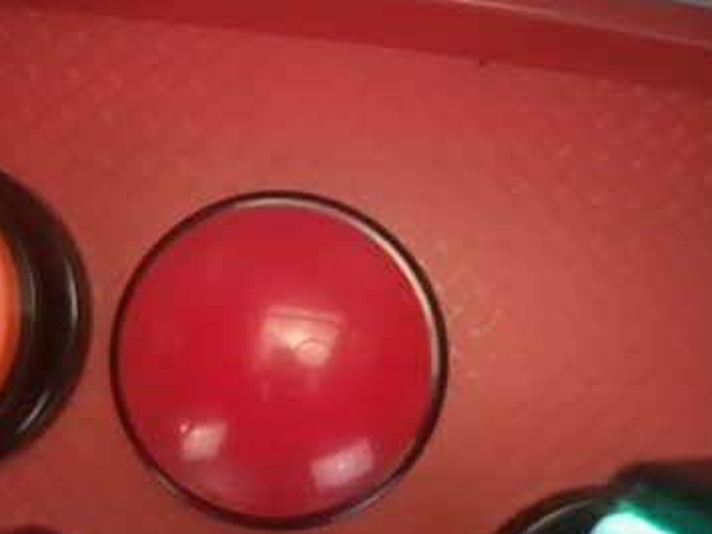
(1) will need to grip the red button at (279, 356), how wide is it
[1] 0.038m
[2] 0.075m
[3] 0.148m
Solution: [2] 0.075m
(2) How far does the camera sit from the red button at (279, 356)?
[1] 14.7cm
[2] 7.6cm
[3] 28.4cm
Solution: [1] 14.7cm
